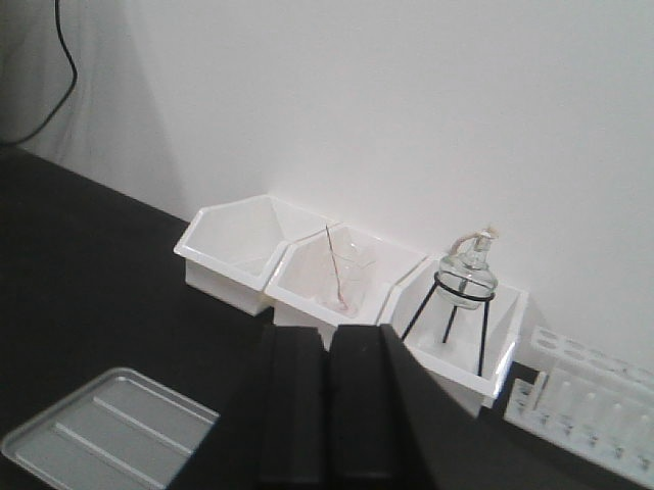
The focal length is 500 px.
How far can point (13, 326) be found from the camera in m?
0.578

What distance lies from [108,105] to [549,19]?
2.740ft

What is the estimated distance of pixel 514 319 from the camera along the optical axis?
2.152 ft

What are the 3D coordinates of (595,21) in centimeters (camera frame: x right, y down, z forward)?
(34.7, -27.2, 66.6)

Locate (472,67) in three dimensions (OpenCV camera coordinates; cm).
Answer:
(20.8, -23.6, 73.8)

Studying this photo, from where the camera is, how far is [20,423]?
1.474 feet

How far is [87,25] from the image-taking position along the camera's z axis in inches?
40.89

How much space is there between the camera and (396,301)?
0.644m

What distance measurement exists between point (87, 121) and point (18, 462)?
0.846m

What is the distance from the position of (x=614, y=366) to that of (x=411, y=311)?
0.252 meters

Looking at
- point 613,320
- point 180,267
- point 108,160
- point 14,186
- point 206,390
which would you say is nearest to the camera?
point 206,390

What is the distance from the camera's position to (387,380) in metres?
0.095

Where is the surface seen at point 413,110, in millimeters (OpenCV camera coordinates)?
(131, -185, 786)

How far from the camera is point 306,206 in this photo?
0.897 metres

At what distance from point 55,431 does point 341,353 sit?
0.446 metres

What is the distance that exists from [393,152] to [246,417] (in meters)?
0.753

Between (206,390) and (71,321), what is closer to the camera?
(206,390)

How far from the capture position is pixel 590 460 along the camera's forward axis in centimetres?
59.2

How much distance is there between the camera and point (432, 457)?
69mm

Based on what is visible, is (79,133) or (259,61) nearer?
(259,61)

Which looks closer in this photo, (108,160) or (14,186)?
(14,186)

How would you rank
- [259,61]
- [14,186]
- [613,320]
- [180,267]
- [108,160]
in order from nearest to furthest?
[613,320] → [180,267] → [259,61] → [14,186] → [108,160]

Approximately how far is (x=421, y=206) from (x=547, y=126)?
213mm
